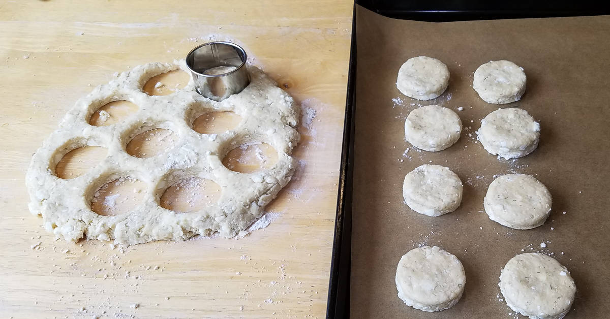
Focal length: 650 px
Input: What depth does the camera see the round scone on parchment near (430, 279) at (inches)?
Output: 20.5
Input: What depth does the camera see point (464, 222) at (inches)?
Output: 22.3
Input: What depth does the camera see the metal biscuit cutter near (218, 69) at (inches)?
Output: 27.7
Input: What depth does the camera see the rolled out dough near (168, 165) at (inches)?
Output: 23.9
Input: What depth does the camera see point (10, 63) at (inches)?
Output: 29.6
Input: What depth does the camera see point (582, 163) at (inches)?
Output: 23.4
